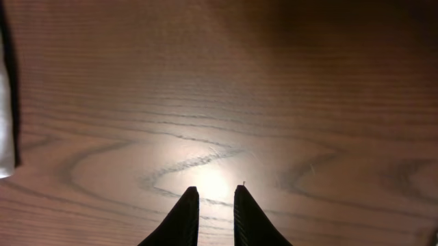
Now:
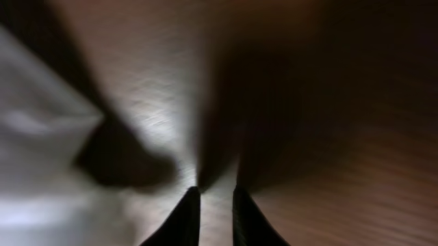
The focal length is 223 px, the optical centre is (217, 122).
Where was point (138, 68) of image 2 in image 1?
[113, 41]
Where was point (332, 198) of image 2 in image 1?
[218, 77]
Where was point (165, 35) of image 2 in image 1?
[120, 23]
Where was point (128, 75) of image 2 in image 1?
[110, 45]
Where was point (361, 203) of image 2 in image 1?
[233, 75]
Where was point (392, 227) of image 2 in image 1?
[254, 84]
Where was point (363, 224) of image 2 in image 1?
[240, 87]
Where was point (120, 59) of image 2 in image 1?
[105, 39]
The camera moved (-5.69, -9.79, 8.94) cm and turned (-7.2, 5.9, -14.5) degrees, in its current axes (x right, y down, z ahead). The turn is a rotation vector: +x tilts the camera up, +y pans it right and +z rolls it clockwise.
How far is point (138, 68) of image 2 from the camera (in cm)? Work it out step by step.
Match in image 1: (113, 41)
Lens distortion: small
With the camera's turn undone = (113, 41) rotated by (7.2, -5.9, 14.5) degrees = (107, -28)
Disparity in y = -28 - 68 = -96 px
Pixels from centre = -28 - 122 = -150 px
Depth = (focal length * move down - pixels from centre * move ahead) / disparity = (223 * (-9.79) - (-150) * 8.94) / (-96) = (-2183.17 - (-1341)) / (-96) = -842.17 / (-96) = 8.8 cm
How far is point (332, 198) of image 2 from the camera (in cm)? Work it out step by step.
Match in image 1: (218, 77)
Lens distortion: small
With the camera's turn undone = (218, 77) rotated by (7.2, -5.9, 14.5) degrees = (210, 46)
Disparity in y = 46 - 198 = -152 px
Pixels from centre = 46 - 122 = -76 px
Depth = (focal length * move down - pixels from centre * move ahead) / disparity = (223 * (-9.79) - (-76) * 8.94) / (-152) = (-2183.17 - (-679.44)) / (-152) = -1503.73 / (-152) = 9.9 cm
